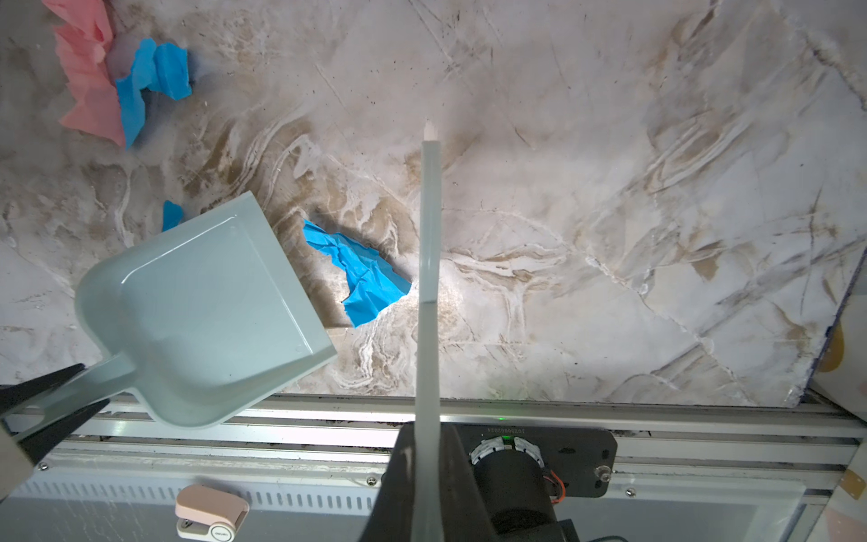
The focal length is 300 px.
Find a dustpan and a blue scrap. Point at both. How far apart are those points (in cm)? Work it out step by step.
Dustpan: pixel (201, 310), depth ≈ 22.3 cm
Blue scrap: pixel (361, 272), depth ≈ 23.3 cm
Offset in the image plane ≈ 11.8 cm
Depth offset = 23.3 − 22.3 = 1.0 cm
Total distance = √(offset in the image plane² + depth offset²) = √(11.8² + 1.0²) = 11.8 cm
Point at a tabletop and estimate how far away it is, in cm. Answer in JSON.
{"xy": [610, 188], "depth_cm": 21.8}
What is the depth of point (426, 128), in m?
0.211
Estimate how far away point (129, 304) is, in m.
0.203
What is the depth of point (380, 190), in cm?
22.6
